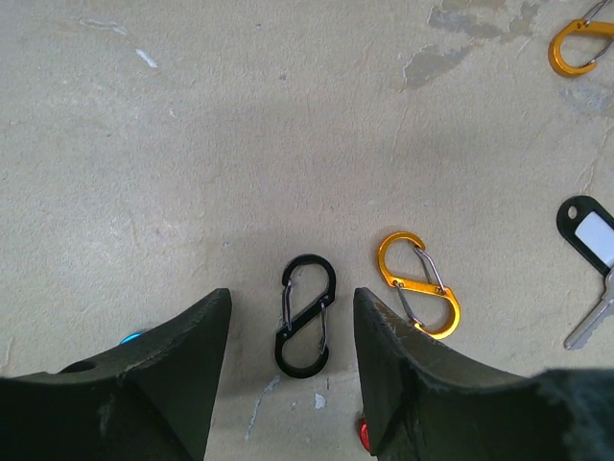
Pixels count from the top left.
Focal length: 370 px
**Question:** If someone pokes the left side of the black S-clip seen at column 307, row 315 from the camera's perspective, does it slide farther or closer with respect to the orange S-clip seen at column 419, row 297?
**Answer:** closer

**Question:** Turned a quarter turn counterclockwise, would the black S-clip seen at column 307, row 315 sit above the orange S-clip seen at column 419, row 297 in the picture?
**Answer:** no

